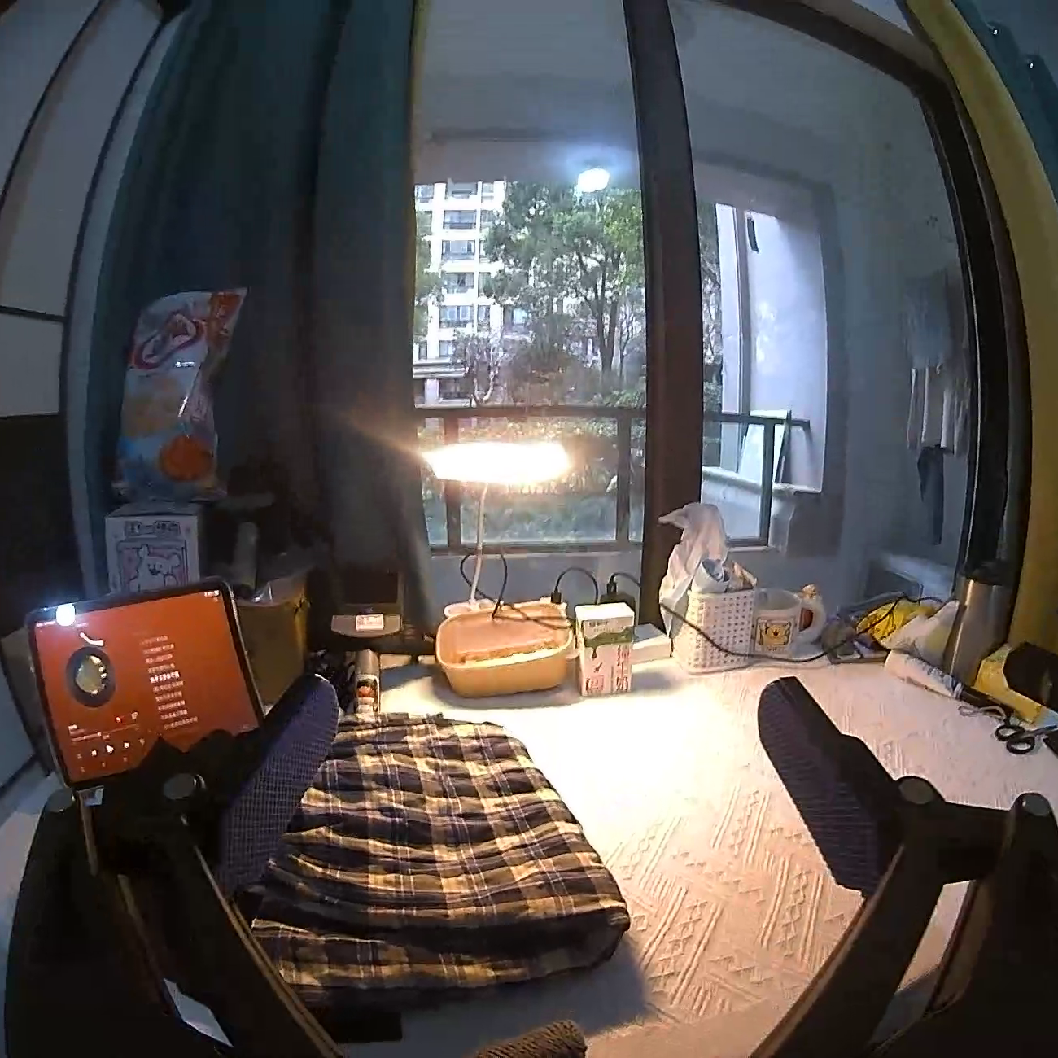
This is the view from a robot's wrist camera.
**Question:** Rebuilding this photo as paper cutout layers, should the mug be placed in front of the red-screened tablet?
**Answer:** no

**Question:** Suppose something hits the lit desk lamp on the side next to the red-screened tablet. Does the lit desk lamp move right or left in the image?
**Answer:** right

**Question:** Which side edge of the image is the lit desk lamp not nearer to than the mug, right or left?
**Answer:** right

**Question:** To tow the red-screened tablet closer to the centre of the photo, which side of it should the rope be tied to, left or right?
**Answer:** right

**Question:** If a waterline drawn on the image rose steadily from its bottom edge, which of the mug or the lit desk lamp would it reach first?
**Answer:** the mug

